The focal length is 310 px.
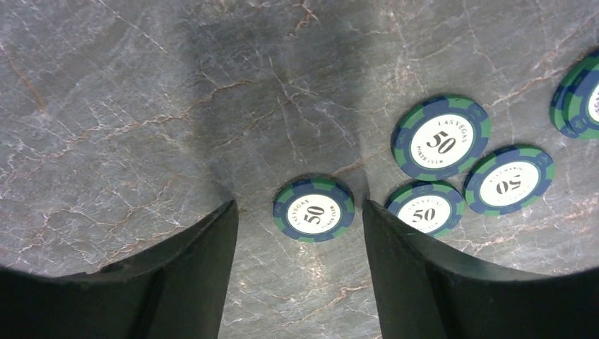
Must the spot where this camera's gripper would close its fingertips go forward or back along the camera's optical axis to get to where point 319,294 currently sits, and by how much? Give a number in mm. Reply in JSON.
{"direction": "forward", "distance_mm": 45}

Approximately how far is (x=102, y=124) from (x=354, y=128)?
0.103 metres

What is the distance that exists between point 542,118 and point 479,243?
0.250 feet

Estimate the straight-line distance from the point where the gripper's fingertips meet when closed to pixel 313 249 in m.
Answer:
0.034

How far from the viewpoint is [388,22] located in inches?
4.11

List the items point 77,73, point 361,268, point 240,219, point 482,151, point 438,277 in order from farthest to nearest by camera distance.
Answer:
point 361,268 > point 240,219 > point 482,151 > point 77,73 > point 438,277

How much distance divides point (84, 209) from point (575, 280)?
0.593 feet

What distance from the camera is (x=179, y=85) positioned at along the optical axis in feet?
0.377

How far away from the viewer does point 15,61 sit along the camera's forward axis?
0.357 ft

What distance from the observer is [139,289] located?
5.9 cm

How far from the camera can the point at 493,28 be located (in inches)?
4.18

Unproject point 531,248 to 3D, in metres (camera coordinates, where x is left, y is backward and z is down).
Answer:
(-0.131, -0.174, 0.045)

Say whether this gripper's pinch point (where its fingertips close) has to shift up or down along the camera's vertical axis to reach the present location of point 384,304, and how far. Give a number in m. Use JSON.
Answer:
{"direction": "down", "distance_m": 0.030}

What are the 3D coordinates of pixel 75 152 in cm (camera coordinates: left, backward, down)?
(9.9, -13.1, -0.8)

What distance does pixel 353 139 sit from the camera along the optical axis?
130 millimetres

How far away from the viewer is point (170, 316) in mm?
73

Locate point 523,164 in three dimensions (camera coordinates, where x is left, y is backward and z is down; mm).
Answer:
(-98, -136, -3)

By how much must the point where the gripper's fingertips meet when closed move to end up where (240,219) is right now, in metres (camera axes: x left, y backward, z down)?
(0.031, -0.007, 0.007)

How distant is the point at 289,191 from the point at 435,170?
0.067m

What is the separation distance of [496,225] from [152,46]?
181 mm

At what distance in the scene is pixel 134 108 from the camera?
0.393 ft

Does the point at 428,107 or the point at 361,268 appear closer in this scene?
the point at 428,107

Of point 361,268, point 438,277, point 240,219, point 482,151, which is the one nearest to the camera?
point 438,277

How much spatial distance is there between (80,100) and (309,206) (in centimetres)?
10.4

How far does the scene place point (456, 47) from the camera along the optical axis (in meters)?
0.109

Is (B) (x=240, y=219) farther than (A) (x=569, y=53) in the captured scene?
Yes

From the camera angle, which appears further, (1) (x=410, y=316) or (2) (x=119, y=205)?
(2) (x=119, y=205)
